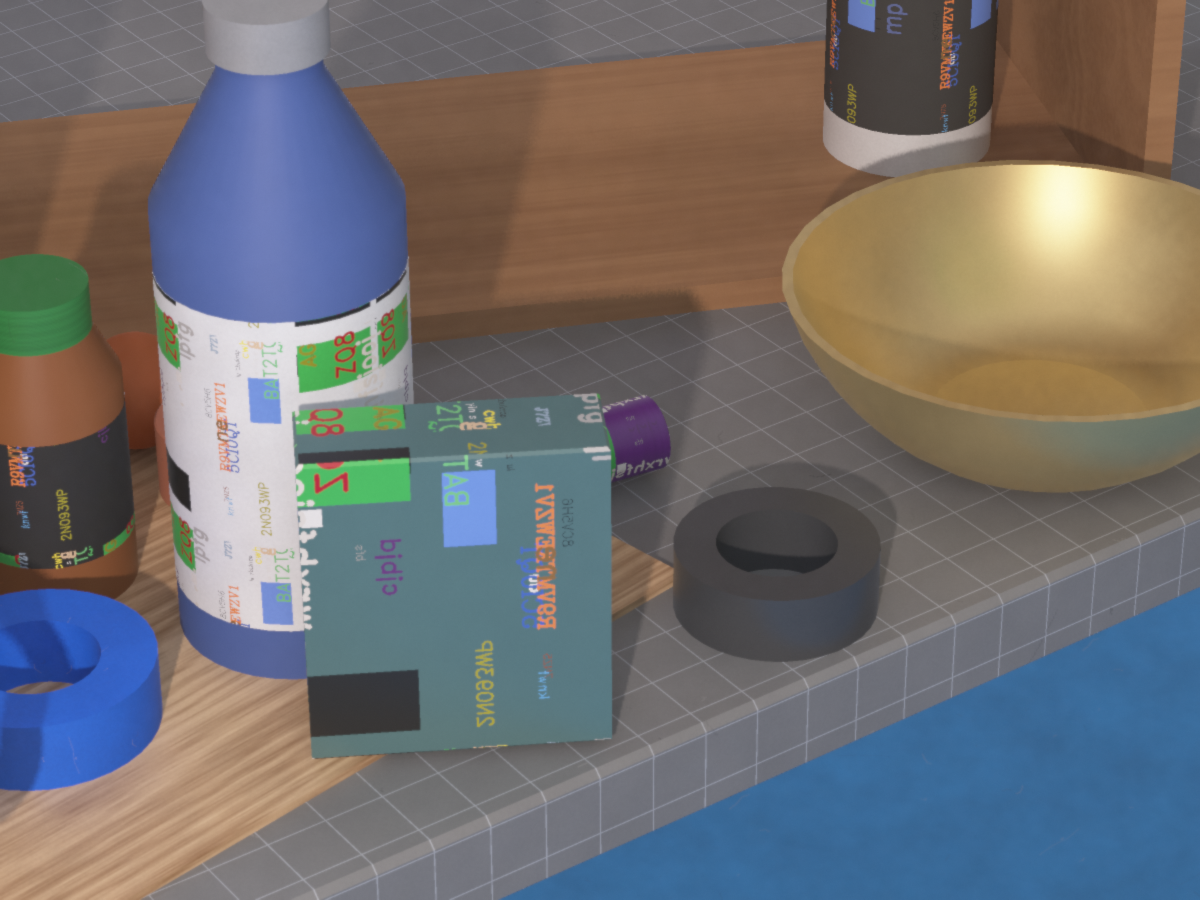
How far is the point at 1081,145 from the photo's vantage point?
1.17 metres

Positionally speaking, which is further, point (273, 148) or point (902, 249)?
point (902, 249)

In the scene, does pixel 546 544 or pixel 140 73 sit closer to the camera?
pixel 546 544

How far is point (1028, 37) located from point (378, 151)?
372mm

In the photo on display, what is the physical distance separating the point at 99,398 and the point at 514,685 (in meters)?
0.13

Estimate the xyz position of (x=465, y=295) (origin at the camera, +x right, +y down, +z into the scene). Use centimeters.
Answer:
(-4.0, -4.6, 109.7)

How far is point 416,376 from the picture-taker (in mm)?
1075

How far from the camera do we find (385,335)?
905 mm

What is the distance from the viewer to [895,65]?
1140mm

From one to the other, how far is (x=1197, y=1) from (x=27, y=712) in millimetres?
569

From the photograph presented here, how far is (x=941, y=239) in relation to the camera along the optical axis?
1083mm

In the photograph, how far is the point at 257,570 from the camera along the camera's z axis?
0.93 m

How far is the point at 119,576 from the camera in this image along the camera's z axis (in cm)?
97.2

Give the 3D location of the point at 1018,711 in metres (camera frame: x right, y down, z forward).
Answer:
(0.276, 0.173, 2.437)

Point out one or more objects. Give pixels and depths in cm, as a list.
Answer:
- box (455,574): 88.7 cm
- bottle (267,314): 88.5 cm

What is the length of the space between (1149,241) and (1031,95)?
14.3 centimetres

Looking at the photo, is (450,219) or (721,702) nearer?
(721,702)

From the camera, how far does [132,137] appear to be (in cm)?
118.6
